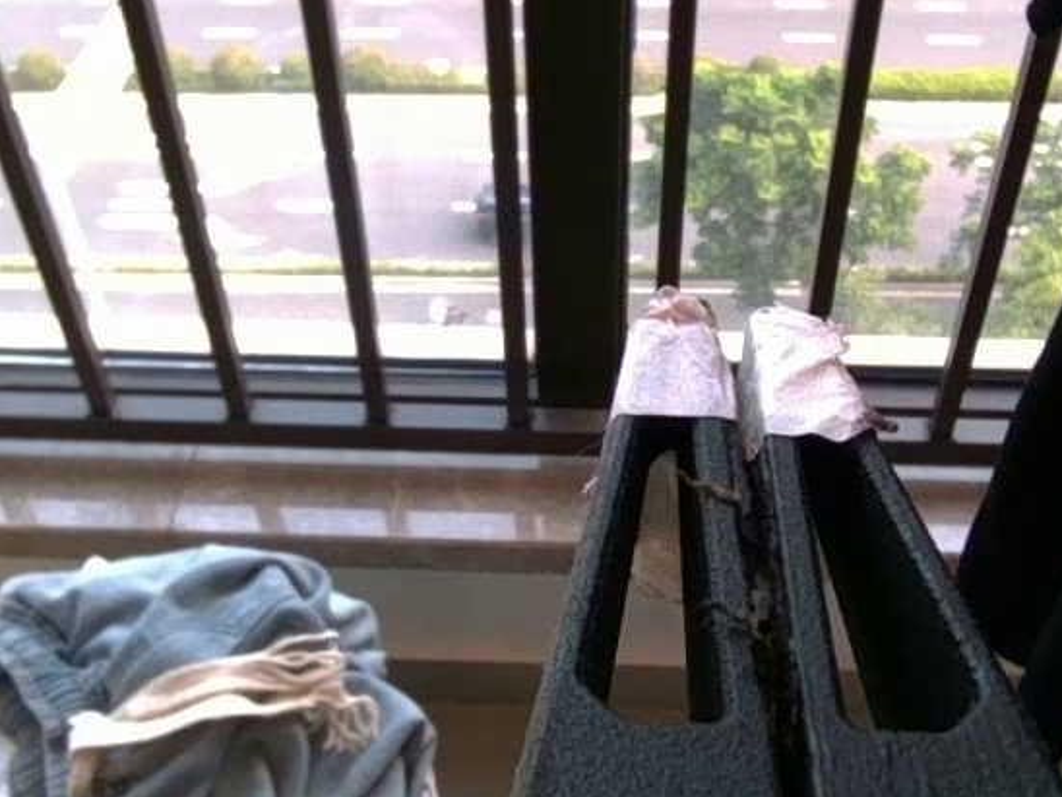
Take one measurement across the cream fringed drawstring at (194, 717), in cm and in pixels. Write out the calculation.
True size: about 16.7 cm
Edge pixels: (69, 741), (347, 688)
Size in pixels = sqrt((347 - 69)^2 + (741 - 688)^2) = 283 px
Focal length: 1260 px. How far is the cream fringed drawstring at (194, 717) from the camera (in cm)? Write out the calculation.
Depth = focal length * true size / size in pixels = 1260 * 16.7 / 283 = 74.4 cm
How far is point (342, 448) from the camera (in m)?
1.320
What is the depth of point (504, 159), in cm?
113.0
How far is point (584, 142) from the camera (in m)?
1.092
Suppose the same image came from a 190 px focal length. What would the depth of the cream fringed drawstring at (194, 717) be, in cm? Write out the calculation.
Depth = focal length * true size / size in pixels = 190 * 16.7 / 283 = 11.2 cm
